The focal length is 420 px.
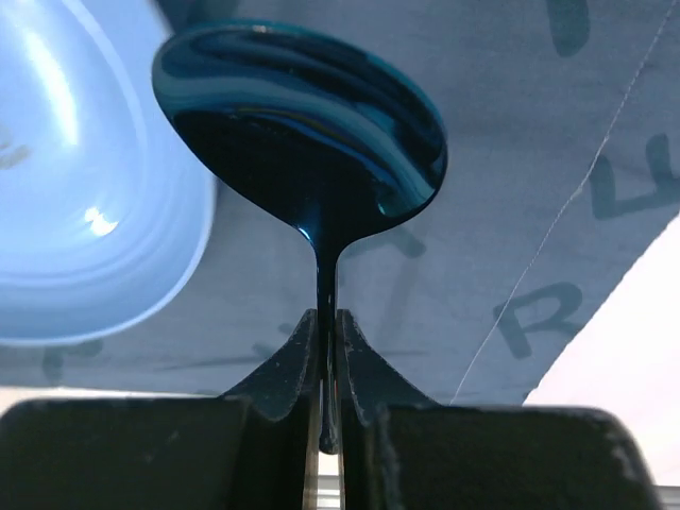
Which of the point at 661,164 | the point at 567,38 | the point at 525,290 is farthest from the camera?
the point at 525,290

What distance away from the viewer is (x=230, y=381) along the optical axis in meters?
0.26

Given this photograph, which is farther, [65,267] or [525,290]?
[525,290]

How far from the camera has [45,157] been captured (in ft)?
0.50

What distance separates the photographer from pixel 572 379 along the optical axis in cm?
27.0

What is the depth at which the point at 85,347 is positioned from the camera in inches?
9.02

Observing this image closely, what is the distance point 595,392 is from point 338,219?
25.8cm

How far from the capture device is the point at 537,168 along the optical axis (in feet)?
0.54

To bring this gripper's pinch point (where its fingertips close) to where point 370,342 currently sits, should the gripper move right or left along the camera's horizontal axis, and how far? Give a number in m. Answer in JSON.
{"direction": "right", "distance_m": 0.021}

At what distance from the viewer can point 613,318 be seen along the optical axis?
0.757ft

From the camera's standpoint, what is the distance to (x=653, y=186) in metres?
0.17

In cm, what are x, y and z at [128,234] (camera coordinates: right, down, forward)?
(-8.9, -1.0, 17.4)

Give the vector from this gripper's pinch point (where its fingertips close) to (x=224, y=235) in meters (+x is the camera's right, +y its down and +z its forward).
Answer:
(-0.047, -0.030, 0.033)

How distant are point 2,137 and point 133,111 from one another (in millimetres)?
51

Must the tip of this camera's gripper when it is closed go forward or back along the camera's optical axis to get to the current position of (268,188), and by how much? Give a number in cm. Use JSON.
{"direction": "back", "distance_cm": 2.7}

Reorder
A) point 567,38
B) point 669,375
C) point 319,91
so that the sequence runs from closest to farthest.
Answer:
1. point 319,91
2. point 567,38
3. point 669,375

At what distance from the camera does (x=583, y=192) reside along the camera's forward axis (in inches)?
6.84

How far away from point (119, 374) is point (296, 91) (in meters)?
0.22

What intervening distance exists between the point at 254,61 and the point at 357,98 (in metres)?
0.03

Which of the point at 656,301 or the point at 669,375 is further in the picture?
the point at 669,375

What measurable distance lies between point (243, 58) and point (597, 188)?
5.92 inches

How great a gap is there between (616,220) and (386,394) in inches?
6.45

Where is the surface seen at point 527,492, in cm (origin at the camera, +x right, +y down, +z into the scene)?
(1.3, 1.7, 3.0)

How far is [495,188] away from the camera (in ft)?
0.56

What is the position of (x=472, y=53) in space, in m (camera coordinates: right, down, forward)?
(0.044, -0.068, 0.136)

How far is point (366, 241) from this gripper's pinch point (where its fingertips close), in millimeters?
50

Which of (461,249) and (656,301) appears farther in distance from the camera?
(656,301)
